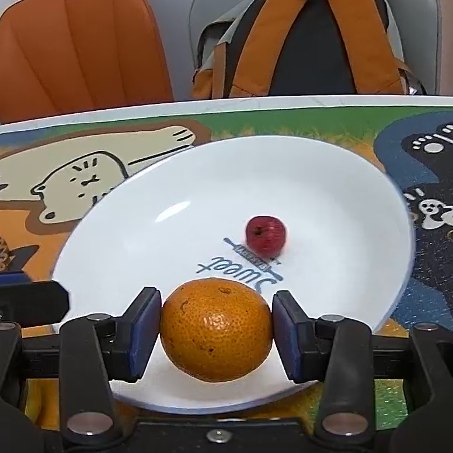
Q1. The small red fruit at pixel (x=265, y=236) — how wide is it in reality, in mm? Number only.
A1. 23

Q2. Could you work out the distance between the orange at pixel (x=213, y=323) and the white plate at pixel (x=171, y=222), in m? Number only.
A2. 0.180

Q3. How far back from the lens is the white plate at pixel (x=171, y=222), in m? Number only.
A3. 0.298

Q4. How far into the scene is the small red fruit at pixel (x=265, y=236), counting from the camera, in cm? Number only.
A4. 24.9

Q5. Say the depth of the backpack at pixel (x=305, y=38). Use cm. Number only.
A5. 63.3

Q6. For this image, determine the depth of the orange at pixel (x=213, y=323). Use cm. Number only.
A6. 12.2

